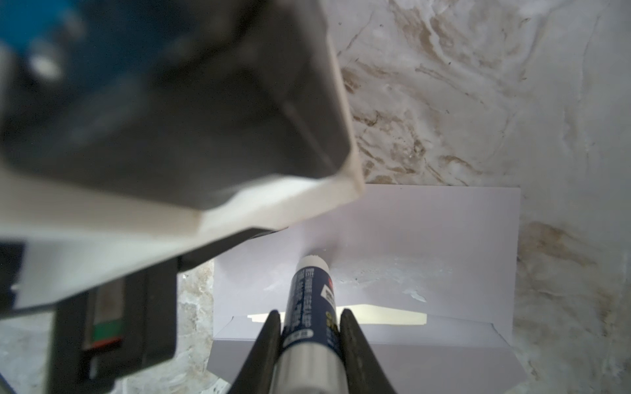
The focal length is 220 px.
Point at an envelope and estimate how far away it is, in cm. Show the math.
Location: (417, 248)
Endpoints: (214, 284), (513, 292)
Apparent size = √((513 − 214)² + (292 − 284)²) = 299 px
Real size ≈ 22.0 cm
Depth = focal length × real size / apparent size = 220 × 22.0 / 299 = 16.2 cm
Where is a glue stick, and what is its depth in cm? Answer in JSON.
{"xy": [310, 371], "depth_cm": 6.3}
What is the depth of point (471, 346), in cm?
16.4
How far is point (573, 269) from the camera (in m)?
0.162
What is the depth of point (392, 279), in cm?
16.2
